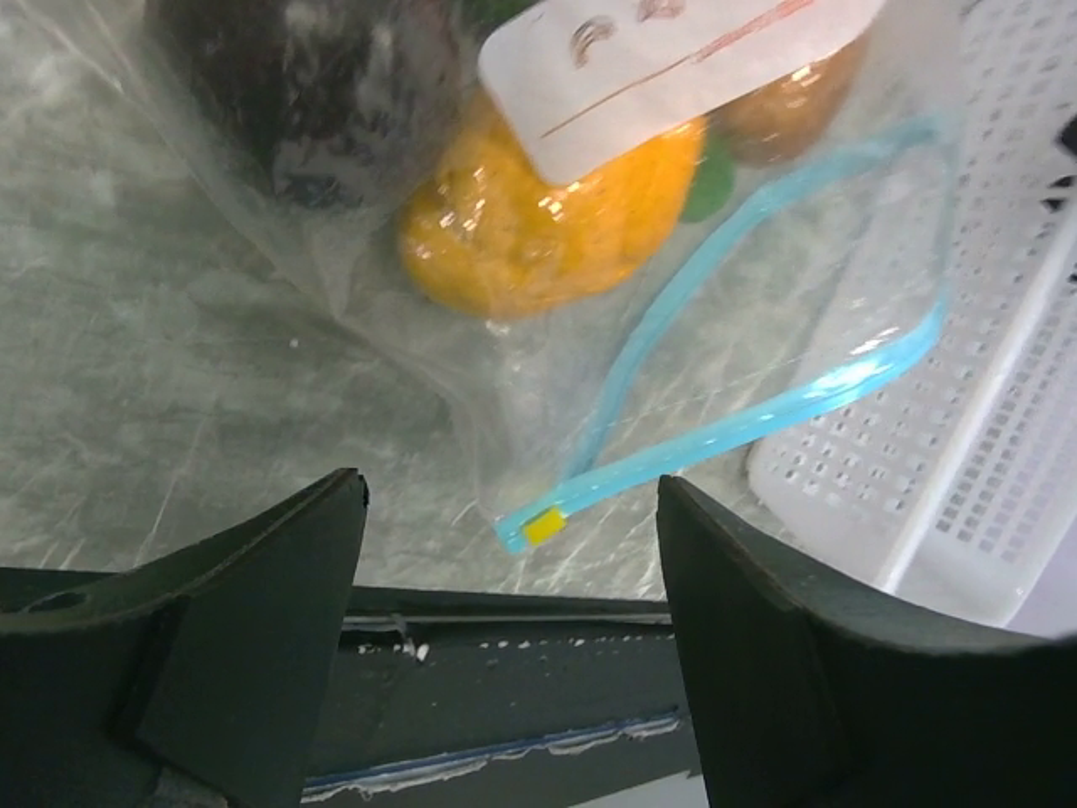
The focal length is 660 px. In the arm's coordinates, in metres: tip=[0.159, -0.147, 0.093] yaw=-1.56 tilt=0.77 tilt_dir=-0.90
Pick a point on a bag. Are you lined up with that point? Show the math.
Bag: at (645, 228)
Going straight down, the gripper lands at: (354, 370)
Gap right in the picture: about 0.057 m
Gap up in the picture: about 0.049 m
Picture right, in the arm's axes = (cos(yaw), sin(yaw)) = (cos(-1.56), sin(-1.56)) = (0.011, -1.000)
Picture up, in the arm's axes = (-sin(yaw), cos(yaw)) = (1.000, 0.011)
Move = gap right * picture right + gap up * picture up = 0.057 * (0.011, -1.000) + 0.049 * (1.000, 0.011) = (0.050, -0.056) m
Target = tip + move = (0.159, -0.147) + (0.050, -0.056) = (0.209, -0.203) m
Distance to move = sqrt(0.050^2 + (-0.056)^2) = 0.075 m
Lined up (within 0.02 m)? 0.075 >= 0.02, so no
